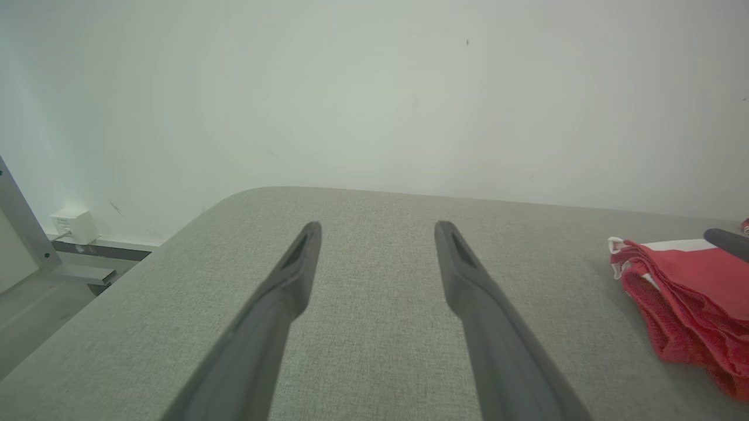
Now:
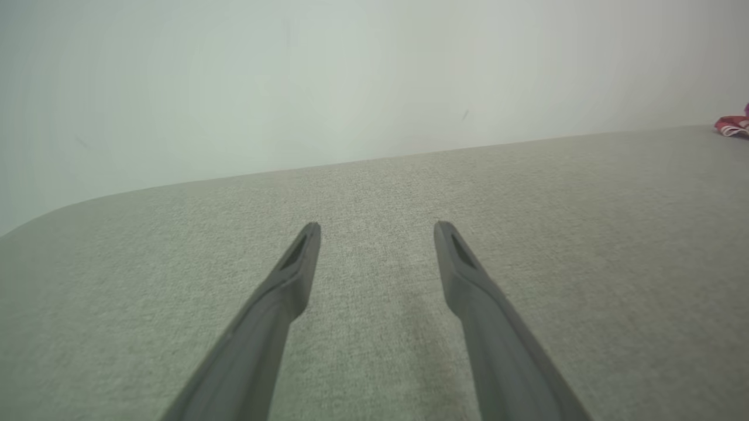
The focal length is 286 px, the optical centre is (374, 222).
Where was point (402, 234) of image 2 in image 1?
[476, 245]
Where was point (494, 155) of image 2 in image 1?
[544, 213]
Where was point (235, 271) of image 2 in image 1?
[388, 242]
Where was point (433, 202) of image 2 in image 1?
[496, 232]
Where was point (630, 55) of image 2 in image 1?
[687, 152]
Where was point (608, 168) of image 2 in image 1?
[621, 237]
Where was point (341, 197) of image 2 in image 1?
[441, 218]
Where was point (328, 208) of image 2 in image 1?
[434, 223]
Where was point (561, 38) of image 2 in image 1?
[624, 132]
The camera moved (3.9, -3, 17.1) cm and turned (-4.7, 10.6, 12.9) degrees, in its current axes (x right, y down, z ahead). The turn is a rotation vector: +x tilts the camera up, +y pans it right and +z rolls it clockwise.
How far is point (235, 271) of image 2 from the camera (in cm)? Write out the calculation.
In image 1: (388, 242)
Lens distortion: small
With the camera's turn undone = (388, 242) rotated by (4.7, -10.6, -12.9) degrees = (337, 221)
Parallax in x = 337 - 235 = 102 px
Pixels from centre = 337 - 374 = -37 px
Depth = (focal length × move right - pixels from centre × move ahead) / parallax = (286 × 3.9 - (-37) × 17.1) / 102 = (1115.4 - (-632.7)) / 102 = 1748.1 / 102 = 17.1 cm
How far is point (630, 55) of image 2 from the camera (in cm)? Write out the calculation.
In image 1: (687, 152)
Lens distortion: too large to triangulate
Depth by eye ≈ 47.5 cm
